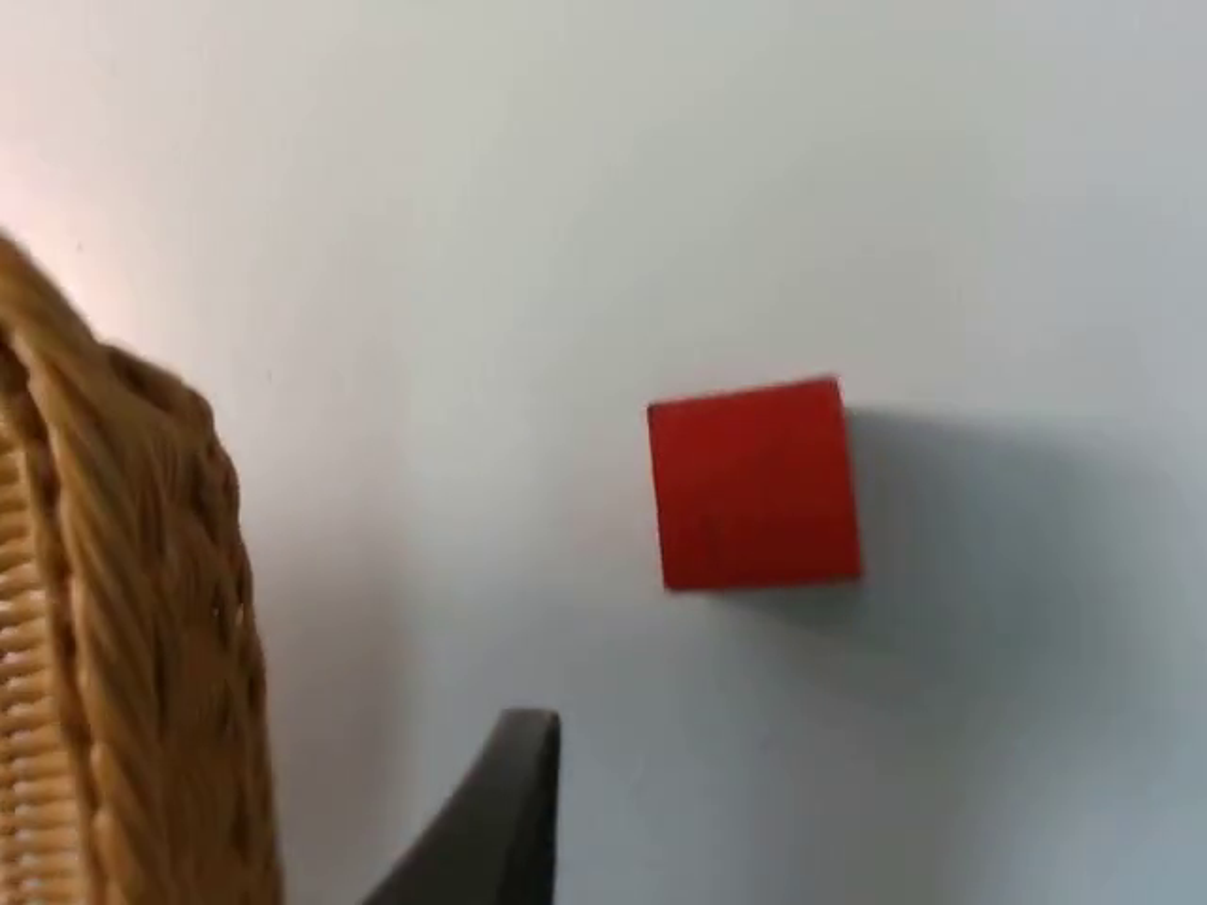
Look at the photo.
**Question:** the red cube at (755, 483), width
Round it.
**Answer:** approx. 5 cm

**Question:** Could you estimate how far the woven wicker basket at (114, 641) is from the camera? Round it.
**Answer:** approx. 20 cm

